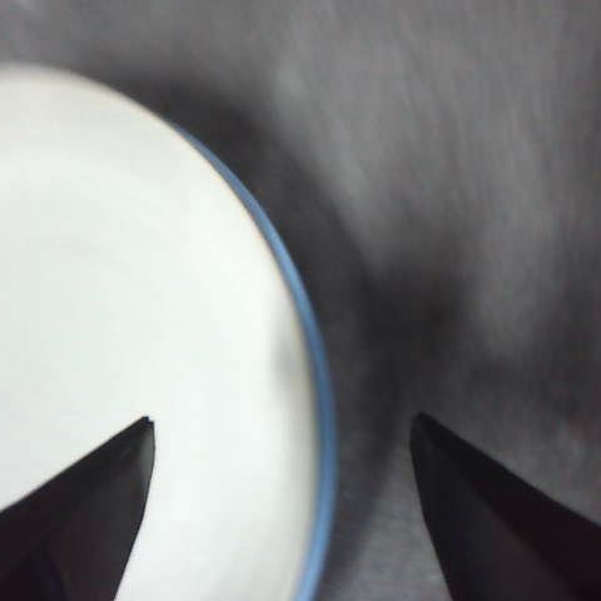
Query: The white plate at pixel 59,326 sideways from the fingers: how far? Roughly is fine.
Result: 3in to the left, approximately.
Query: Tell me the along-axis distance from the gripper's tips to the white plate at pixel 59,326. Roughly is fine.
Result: 3in forward.
